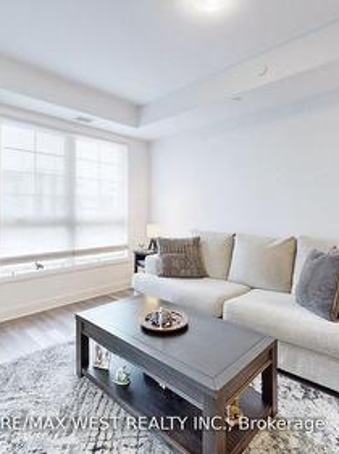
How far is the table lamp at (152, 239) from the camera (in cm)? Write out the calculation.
Endpoints: (154, 223), (151, 251)
Actual size ≈ 39.2 cm
Size in pixels = sqrt((154 - 151)^2 + (251 - 223)^2) = 28 px
Focal length ≈ 300 px
Depth = focal length * actual size / size in pixels = 300 * 39.2 / 28 = 420.0 cm
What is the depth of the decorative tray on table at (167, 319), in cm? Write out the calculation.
Endpoints: (143, 318), (188, 327)
Actual size ≈ 28.1 cm
Size in pixels = sqrt((188 - 143)^2 + (327 - 318)^2) = 46 px
Depth = focal length * actual size / size in pixels = 300 * 28.1 / 46 = 183.3 cm
